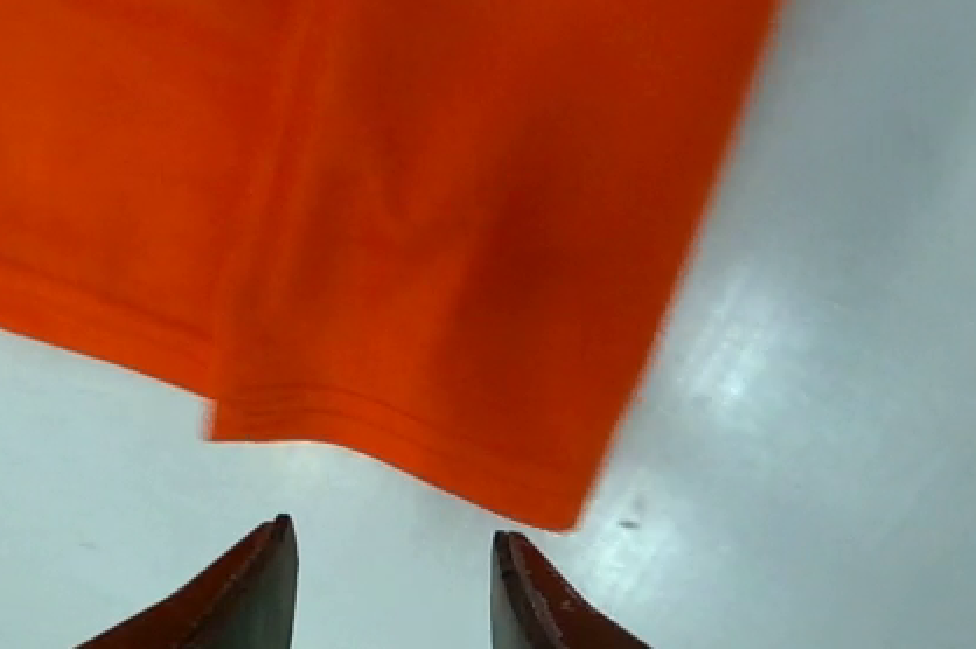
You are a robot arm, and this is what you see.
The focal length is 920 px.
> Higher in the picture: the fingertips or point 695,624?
the fingertips
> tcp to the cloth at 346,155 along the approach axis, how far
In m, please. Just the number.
0.096
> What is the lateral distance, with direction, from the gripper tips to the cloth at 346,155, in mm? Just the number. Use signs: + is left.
+14
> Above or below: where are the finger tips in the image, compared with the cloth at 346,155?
below
